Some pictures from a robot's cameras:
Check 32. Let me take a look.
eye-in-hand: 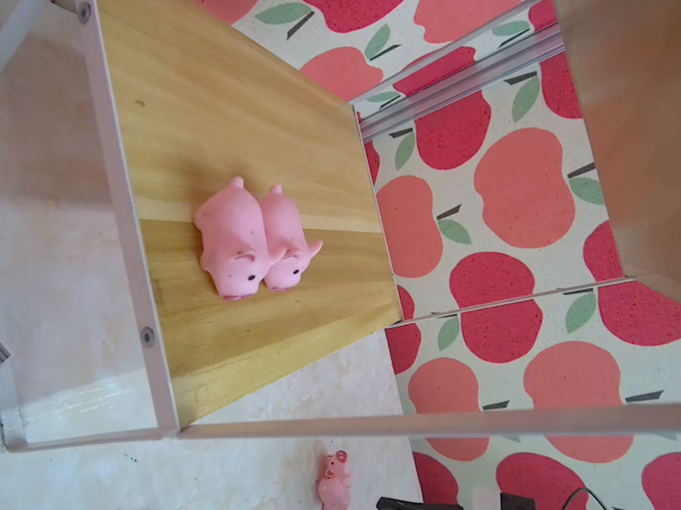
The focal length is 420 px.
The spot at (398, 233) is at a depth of 882 mm.
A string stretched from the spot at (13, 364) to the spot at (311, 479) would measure 371 mm.
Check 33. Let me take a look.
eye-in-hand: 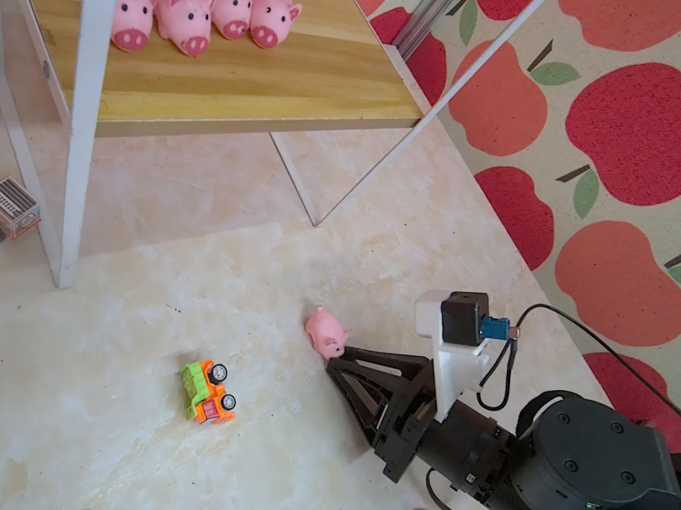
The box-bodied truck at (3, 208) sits 254 mm from the camera.
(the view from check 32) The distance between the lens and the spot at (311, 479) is 493 mm.
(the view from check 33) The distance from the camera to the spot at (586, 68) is 726 mm.
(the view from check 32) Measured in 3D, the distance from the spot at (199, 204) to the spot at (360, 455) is 536 mm.
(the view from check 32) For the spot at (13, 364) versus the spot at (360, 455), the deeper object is the spot at (360, 455).
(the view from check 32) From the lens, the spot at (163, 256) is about 161 mm away.
